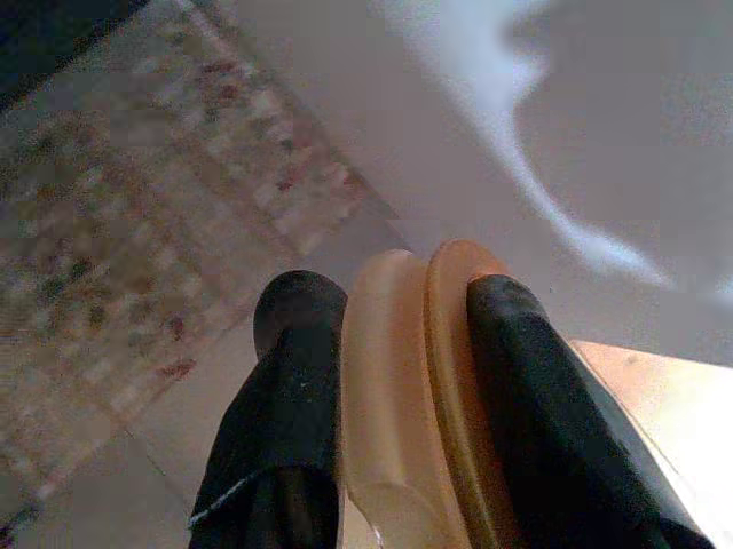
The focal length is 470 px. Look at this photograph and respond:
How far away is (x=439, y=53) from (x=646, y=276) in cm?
15.8

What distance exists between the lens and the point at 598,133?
0.608 feet

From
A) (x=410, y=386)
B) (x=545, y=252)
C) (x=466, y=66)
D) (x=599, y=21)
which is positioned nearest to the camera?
(x=410, y=386)

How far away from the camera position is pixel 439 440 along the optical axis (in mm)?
63

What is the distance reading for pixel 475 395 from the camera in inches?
2.71

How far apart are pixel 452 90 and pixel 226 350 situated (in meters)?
0.573

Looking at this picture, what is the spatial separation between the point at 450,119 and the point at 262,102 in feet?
1.602

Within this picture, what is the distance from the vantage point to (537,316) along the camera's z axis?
7.2cm

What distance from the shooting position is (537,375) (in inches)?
2.36

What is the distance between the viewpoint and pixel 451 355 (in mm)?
71

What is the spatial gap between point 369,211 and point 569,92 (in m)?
0.532

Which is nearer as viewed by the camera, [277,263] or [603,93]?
[603,93]

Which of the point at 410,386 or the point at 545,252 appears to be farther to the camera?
the point at 545,252

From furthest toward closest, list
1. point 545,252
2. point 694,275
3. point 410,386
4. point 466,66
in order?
point 545,252 → point 466,66 → point 694,275 → point 410,386

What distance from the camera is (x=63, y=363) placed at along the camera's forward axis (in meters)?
0.664

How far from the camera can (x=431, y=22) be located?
0.233m

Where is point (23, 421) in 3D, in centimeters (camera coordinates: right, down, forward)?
(-50.4, 21.7, 65.7)

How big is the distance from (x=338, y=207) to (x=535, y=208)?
1.481ft

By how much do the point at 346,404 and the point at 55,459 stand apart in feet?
2.591

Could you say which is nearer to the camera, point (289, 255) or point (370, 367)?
point (370, 367)

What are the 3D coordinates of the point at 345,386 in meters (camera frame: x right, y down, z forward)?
(-0.004, 0.017, 0.068)

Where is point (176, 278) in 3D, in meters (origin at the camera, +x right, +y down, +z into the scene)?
(-0.291, 0.011, 0.681)

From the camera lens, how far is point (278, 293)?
0.091 meters
